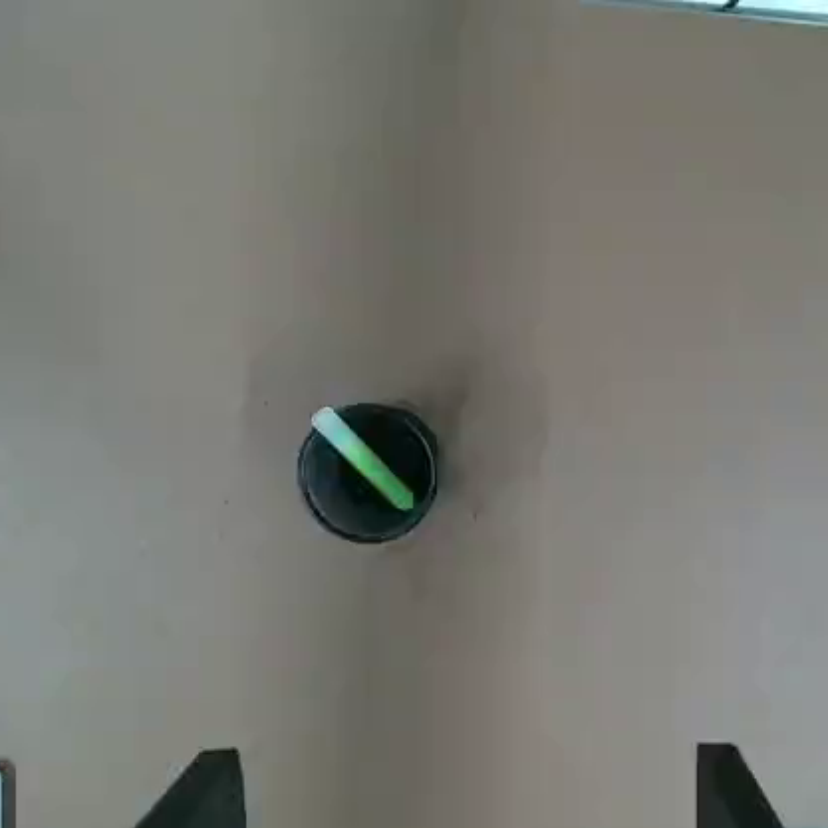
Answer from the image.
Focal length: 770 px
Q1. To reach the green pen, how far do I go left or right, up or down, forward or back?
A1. left: 109 millimeters, up: 53 millimeters, forward: 321 millimeters

